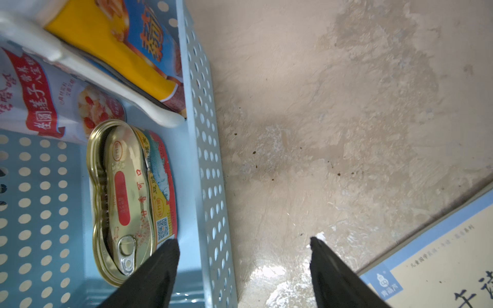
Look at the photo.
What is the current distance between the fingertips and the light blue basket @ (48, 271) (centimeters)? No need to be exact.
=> 24 cm from the fingertips.
